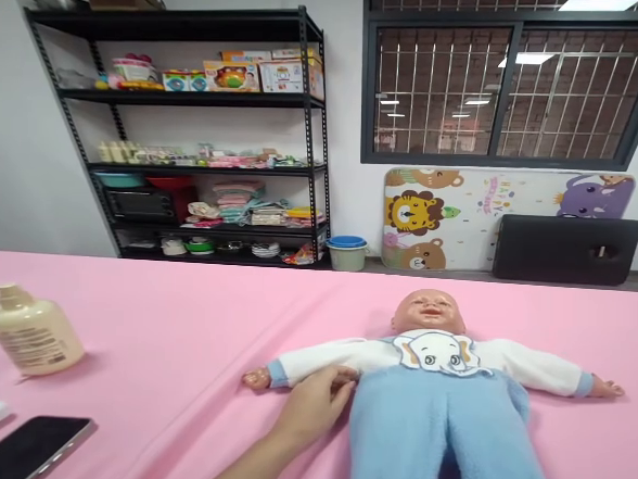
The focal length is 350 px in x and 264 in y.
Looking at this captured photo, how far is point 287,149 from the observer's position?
7.530 feet

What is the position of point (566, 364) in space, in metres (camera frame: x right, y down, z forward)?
(0.336, 0.226, 0.403)

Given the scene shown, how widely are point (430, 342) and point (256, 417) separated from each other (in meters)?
0.25

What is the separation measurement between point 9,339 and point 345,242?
6.229ft

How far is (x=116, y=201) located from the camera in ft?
9.02

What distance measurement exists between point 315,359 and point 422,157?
2049 millimetres

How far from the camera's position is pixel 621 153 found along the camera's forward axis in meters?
2.05

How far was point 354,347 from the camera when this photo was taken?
464mm

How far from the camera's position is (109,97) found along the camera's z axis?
8.149 feet

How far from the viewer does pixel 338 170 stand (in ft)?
7.61

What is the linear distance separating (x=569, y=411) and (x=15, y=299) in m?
0.76

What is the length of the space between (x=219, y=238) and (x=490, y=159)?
6.553ft

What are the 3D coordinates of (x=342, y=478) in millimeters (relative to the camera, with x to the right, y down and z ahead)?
(22, 303, 306)

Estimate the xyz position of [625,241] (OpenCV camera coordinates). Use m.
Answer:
(2.171, 0.008, 2.138)

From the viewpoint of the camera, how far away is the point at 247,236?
8.343 ft

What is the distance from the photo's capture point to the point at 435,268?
2366 mm

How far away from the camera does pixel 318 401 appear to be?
371mm
